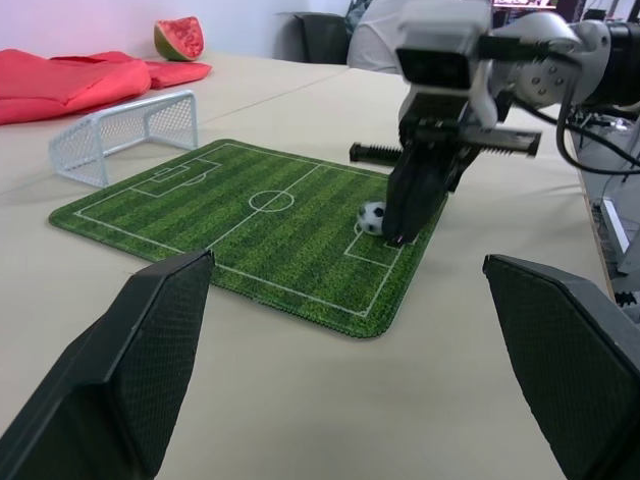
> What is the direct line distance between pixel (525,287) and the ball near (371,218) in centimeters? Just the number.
17.8
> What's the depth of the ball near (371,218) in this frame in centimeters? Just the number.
26.0
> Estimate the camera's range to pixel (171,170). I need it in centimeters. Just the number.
33.8
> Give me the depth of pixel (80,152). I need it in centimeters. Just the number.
33.7
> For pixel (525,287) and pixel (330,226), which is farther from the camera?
pixel (330,226)
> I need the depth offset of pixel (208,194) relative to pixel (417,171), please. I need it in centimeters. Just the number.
6.5
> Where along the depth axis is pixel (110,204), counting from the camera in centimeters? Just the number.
28.2
